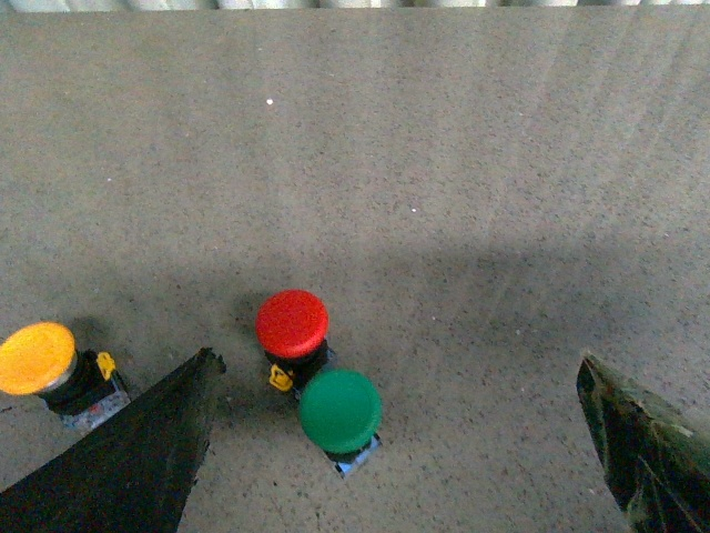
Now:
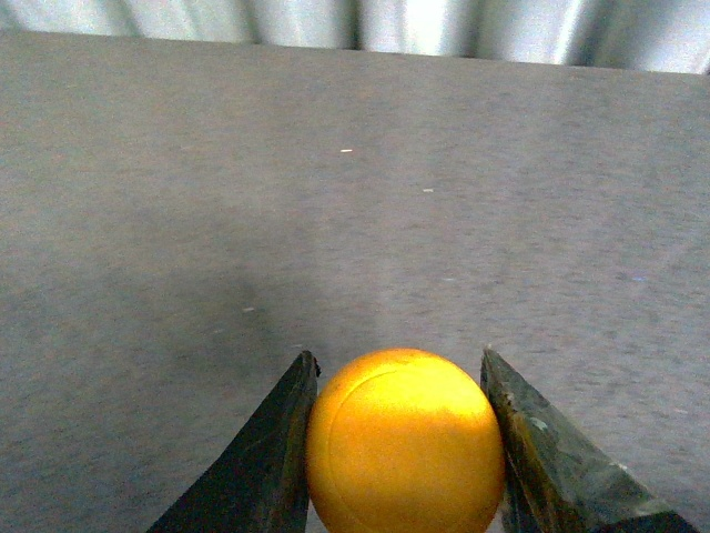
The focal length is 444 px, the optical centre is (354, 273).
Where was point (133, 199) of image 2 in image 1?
[33, 119]
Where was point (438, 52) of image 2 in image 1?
out of view
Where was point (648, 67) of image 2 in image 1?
out of view
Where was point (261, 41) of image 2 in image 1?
out of view
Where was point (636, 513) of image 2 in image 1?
on the gripper
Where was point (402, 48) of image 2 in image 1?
out of view
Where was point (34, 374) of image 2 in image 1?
out of view
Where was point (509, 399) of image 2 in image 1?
on the gripper
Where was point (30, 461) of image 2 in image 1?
out of view
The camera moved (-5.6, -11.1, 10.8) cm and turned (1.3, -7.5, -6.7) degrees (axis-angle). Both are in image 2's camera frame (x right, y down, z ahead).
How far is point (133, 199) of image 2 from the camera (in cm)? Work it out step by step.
Same point in image 1: (33, 119)
Lens distortion: small
Corrected for the turn = (33, 119) rotated by (-1.3, 7.5, 6.7) degrees = (133, 111)
Disparity in y = 111 − 199 = -88 px
Pixels from centre = 111 − 273 = -162 px
Depth = (focal length × move down − pixels from centre × move ahead) / disparity = (444 × (-11.1) − (-162) × 10.8) / (-88) = (-4928.4 − (-1749.6)) / (-88) = -3178.8 / (-88) = 36.1 cm
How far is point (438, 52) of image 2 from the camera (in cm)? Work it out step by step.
Same point in image 1: out of view, so can't triangulate
Depth by eye ≈ 45.7 cm
